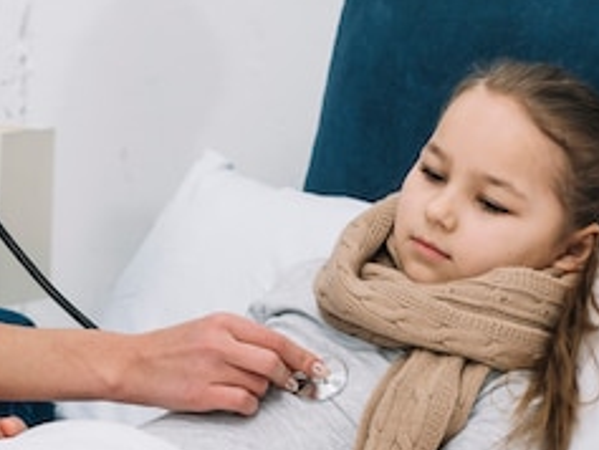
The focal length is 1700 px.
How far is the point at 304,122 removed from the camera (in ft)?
7.62

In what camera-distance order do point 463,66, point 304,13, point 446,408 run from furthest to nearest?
1. point 304,13
2. point 463,66
3. point 446,408

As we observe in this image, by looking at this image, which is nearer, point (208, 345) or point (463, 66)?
point (208, 345)

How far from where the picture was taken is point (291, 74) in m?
2.33

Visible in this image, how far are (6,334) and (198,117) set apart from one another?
1.00 meters

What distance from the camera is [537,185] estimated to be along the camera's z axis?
59.3 inches

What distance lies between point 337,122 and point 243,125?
0.55m

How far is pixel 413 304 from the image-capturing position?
1.44 metres

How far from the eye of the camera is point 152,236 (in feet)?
6.51

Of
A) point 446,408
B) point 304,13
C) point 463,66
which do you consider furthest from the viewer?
point 304,13

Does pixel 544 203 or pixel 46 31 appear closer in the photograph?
pixel 544 203

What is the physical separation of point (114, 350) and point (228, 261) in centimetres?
38

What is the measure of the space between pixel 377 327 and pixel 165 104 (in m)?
1.11

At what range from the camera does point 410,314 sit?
1436 mm

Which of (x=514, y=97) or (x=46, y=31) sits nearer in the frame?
(x=514, y=97)

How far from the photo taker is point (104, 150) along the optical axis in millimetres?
2600

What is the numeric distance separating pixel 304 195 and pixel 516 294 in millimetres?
480

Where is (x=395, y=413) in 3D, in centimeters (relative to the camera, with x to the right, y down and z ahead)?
(8, 15, 140)

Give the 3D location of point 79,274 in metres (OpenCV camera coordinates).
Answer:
(-0.34, 0.08, 2.66)

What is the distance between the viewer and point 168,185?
253 centimetres

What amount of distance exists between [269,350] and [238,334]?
28mm

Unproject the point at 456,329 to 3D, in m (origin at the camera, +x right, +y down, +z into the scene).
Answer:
(0.13, 0.09, 1.42)

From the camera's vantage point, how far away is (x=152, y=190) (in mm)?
2548
